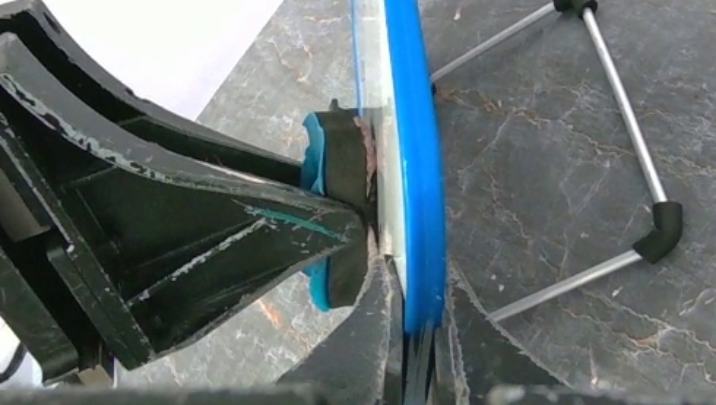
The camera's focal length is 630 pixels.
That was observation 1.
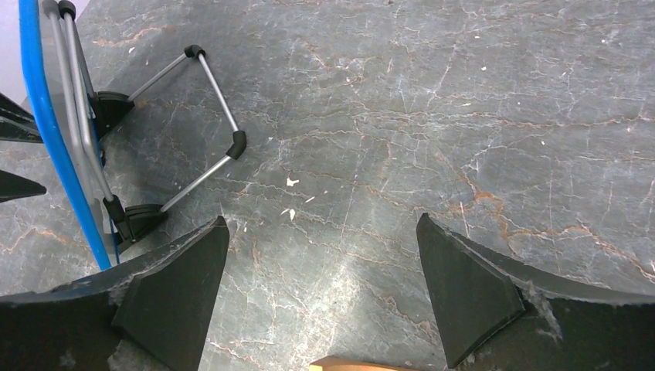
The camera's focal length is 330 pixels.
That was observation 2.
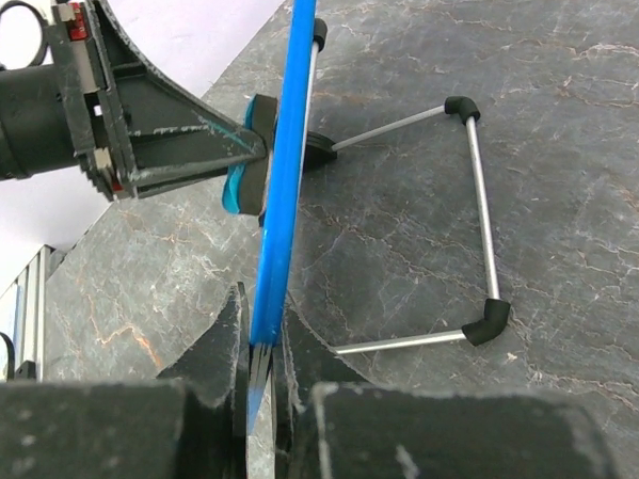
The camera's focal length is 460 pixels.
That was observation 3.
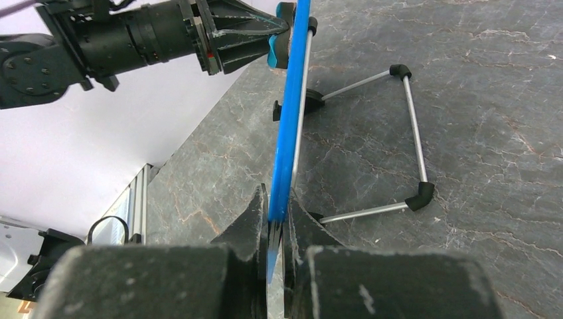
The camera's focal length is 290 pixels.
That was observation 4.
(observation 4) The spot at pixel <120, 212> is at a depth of 0.66 meters.
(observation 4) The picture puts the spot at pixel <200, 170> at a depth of 0.49 meters.
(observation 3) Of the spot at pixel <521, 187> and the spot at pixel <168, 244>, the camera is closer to the spot at pixel <521, 187>.
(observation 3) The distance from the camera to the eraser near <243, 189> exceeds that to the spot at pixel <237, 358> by 0.18 meters.
